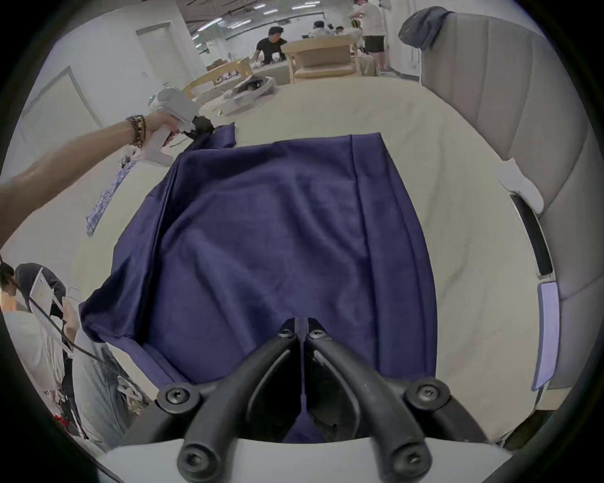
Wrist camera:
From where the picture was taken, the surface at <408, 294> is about 5.7 inches away.
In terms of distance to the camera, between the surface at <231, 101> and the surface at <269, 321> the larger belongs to the surface at <231, 101>.
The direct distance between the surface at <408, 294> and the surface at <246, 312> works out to 6.2 inches.
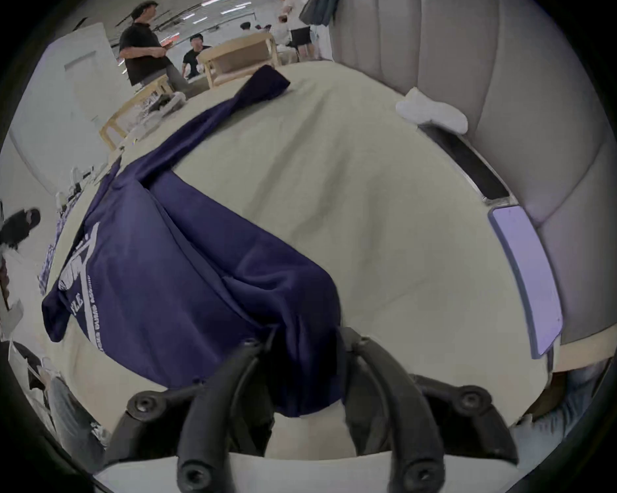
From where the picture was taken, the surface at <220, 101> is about 15.3 inches away.
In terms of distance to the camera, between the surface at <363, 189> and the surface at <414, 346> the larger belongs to the surface at <363, 189>.
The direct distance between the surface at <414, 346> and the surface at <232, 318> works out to 4.9 inches.
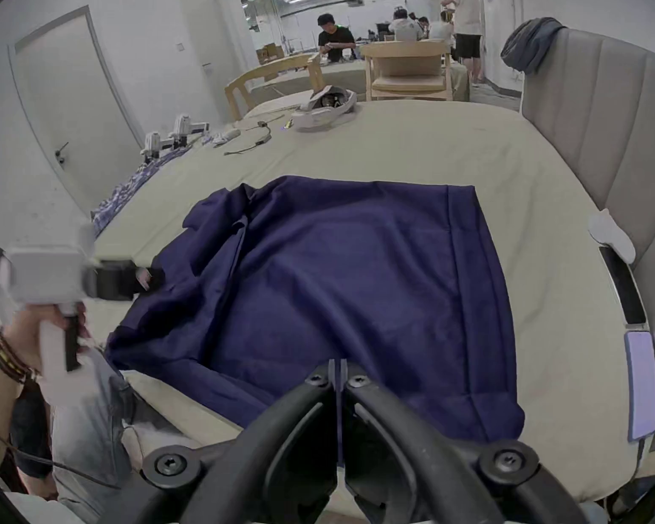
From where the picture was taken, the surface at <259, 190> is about 16.6 inches away.
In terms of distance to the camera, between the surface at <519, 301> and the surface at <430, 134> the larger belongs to the surface at <430, 134>.
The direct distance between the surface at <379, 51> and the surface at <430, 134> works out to 37.1 inches.
